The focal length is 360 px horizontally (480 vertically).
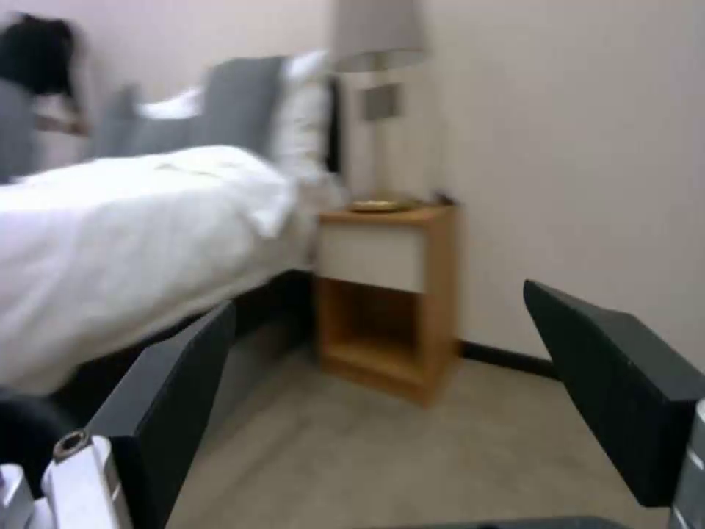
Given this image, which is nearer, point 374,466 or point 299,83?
point 374,466

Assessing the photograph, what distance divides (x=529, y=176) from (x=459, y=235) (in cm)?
25.5

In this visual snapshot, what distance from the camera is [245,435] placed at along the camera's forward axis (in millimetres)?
1030

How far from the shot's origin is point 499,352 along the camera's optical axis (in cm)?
125.5

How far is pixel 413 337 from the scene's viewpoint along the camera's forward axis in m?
1.31

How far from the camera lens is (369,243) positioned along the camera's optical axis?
1084 millimetres

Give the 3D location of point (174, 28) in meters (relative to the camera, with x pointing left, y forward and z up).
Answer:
(0.986, 1.993, 0.972)

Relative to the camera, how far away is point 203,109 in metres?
1.32

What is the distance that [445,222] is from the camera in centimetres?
111.9

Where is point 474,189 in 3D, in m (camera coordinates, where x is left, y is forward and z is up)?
(-0.416, 1.224, 0.182)

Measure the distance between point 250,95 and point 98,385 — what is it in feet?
2.73

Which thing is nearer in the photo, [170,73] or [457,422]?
[457,422]

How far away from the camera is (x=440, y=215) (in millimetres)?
1089

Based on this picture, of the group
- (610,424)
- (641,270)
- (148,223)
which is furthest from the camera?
(641,270)

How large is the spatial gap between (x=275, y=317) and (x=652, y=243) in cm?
113.9

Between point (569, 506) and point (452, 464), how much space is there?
25.2 centimetres

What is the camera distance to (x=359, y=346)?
130.5 cm

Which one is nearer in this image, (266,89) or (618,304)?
(618,304)

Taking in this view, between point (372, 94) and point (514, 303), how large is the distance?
762 mm

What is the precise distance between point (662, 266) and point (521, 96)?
1.713ft

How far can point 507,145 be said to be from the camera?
1147mm

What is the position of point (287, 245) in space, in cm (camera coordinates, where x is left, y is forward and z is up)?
(19.3, 108.5, 3.7)

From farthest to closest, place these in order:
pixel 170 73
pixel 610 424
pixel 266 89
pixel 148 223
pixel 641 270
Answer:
1. pixel 170 73
2. pixel 266 89
3. pixel 641 270
4. pixel 148 223
5. pixel 610 424
